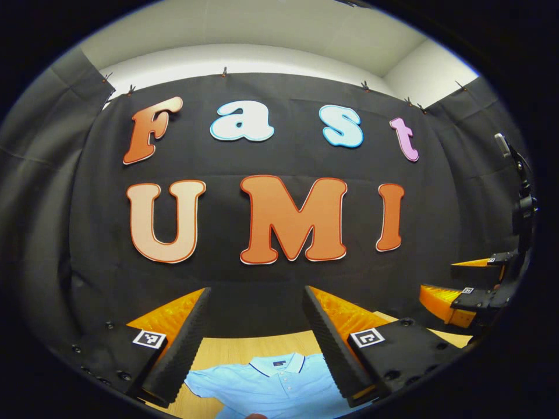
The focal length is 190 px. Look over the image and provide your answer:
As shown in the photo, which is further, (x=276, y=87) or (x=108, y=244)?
(x=276, y=87)

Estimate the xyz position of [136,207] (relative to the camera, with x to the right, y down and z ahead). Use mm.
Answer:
(-530, -12, 547)

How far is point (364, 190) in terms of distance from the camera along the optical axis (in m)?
0.68

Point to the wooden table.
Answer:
(234, 349)

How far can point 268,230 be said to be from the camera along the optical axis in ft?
1.94

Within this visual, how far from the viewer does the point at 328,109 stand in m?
0.70

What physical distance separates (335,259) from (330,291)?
0.14 meters

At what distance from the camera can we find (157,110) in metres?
0.61

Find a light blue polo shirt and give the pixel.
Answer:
[269, 384]

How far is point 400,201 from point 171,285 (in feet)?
3.29

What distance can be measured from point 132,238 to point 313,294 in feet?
2.28

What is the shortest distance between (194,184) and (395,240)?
827mm

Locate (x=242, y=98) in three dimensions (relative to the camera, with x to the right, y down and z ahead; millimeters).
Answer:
(-144, -555, 672)

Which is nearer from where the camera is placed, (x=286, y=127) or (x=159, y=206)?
(x=159, y=206)

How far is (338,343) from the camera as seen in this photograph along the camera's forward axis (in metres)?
0.07

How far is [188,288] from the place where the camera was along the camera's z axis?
21.10 inches

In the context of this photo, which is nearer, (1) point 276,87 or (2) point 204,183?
(2) point 204,183

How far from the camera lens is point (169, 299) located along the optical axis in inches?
20.29

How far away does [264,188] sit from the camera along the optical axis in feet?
2.00
